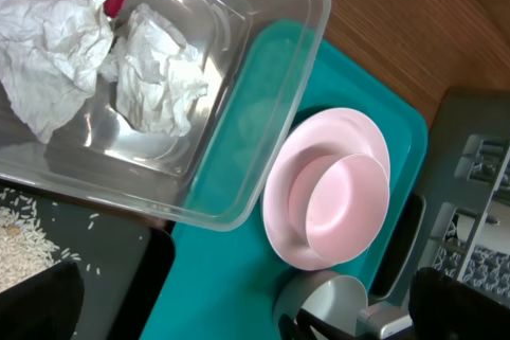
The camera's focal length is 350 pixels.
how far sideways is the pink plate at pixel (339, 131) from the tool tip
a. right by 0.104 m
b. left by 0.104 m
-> a
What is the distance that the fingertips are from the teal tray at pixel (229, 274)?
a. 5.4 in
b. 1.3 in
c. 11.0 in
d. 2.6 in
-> c
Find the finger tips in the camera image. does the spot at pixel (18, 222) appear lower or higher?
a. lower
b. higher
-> b
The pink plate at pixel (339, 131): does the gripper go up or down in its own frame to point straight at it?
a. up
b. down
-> b
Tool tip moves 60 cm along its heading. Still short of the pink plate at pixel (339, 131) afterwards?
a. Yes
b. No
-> b
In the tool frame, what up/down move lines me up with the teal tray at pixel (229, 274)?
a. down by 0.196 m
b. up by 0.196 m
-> a
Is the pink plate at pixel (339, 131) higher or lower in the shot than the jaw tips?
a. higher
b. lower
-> a
